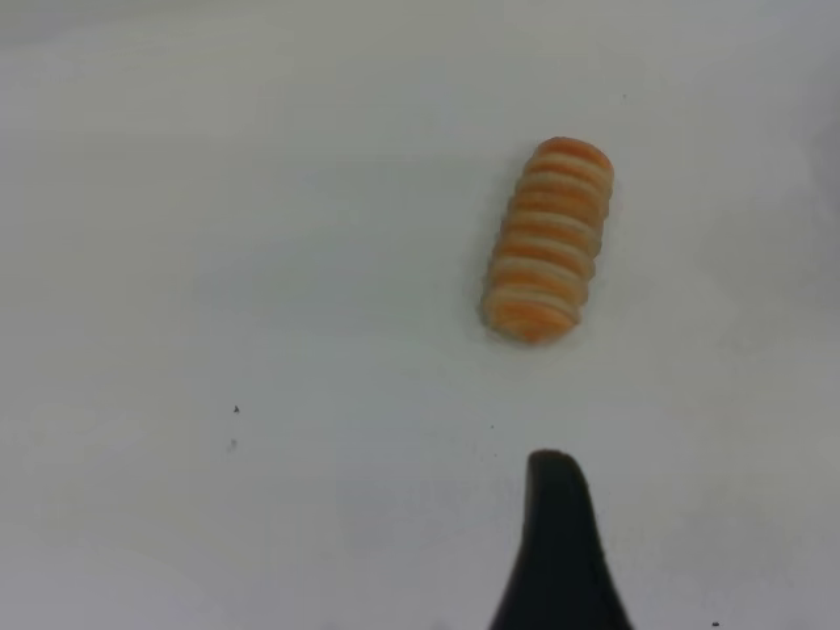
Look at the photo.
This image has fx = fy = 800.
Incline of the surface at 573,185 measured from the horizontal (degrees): 6 degrees
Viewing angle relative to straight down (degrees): 25 degrees
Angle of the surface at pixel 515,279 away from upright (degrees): 67 degrees
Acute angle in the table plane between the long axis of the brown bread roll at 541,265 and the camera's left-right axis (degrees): 72 degrees
